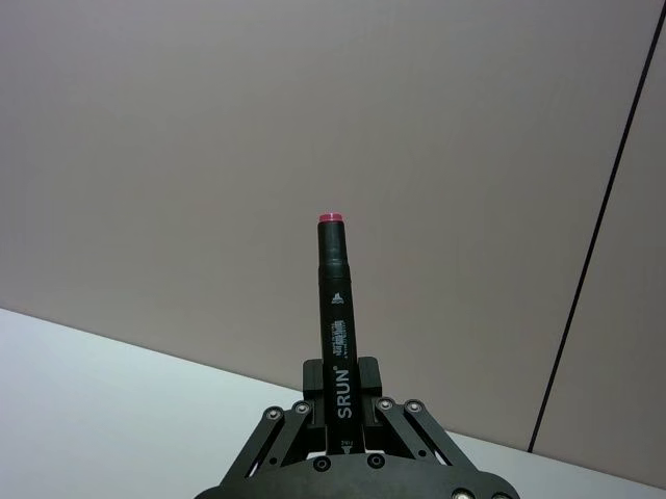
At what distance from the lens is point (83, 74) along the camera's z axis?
49.8cm

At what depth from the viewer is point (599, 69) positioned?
355mm

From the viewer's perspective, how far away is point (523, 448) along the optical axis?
1.502 feet

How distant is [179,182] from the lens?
50.1 centimetres

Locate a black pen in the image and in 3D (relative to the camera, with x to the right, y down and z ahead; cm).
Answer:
(336, 303), at (0.2, 2.1, 16.0)

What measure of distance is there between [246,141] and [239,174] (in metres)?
0.038

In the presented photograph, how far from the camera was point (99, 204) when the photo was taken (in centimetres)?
54.2

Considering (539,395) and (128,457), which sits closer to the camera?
(128,457)

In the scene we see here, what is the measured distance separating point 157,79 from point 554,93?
42.2 centimetres

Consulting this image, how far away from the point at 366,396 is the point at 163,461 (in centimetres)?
33.4

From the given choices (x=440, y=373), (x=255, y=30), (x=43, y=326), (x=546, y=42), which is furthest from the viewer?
(x=43, y=326)

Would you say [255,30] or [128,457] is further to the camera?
[255,30]

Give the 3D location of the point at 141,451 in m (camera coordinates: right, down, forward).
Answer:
(-0.185, 0.197, 0.396)

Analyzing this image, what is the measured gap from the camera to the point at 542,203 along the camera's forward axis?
0.394 metres

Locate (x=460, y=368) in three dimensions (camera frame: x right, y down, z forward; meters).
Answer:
(0.145, 0.133, 0.458)

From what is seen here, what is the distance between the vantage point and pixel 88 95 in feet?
1.653

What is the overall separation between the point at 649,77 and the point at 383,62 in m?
0.230

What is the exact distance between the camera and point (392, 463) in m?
0.102
